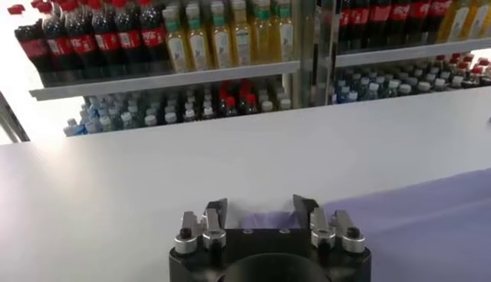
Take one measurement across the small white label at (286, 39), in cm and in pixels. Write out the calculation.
True size ~ 11.5 cm
Edge pixels: (286, 24), (286, 60)
Apparent size = 60 - 24 = 36 px
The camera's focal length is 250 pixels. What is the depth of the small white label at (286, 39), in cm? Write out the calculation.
Depth = focal length * true size / apparent size = 250 * 11.5 / 36 = 79.9 cm
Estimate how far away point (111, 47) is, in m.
0.787
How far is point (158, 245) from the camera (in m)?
0.203
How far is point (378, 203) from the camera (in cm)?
22.3
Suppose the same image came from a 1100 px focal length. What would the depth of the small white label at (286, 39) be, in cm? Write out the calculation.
Depth = focal length * true size / apparent size = 1100 * 11.5 / 36 = 351.4 cm
